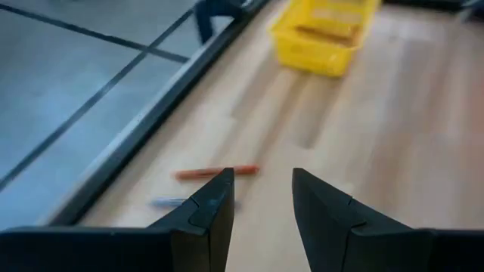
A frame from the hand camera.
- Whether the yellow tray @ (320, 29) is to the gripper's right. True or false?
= True.
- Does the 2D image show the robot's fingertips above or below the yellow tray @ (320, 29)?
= Below.
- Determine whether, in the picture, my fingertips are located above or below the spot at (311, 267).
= Above.
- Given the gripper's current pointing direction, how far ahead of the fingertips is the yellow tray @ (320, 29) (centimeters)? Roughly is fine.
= 31
